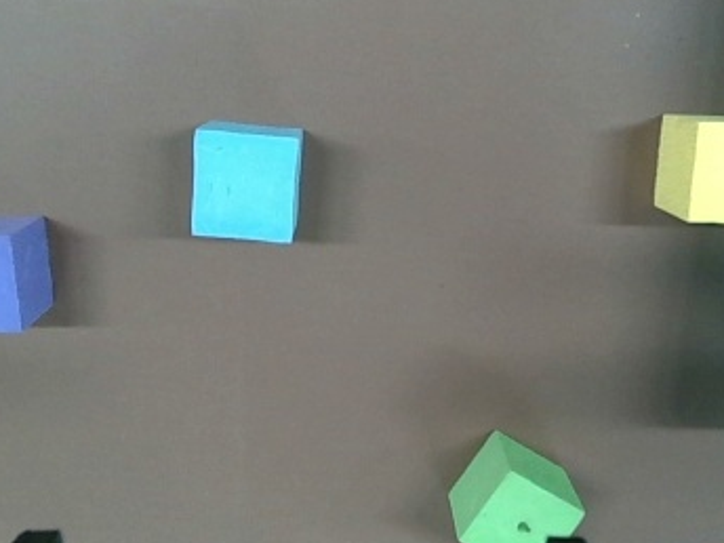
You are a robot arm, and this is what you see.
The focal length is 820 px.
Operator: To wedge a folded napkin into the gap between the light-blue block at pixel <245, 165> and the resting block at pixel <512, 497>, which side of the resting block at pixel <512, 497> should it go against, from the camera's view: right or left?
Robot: Left.
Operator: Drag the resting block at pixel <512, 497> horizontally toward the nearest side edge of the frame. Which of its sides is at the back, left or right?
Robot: Left.
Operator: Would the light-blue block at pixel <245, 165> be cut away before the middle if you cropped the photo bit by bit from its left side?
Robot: Yes.
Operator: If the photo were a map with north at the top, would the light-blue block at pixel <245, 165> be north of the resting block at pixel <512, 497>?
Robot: Yes.
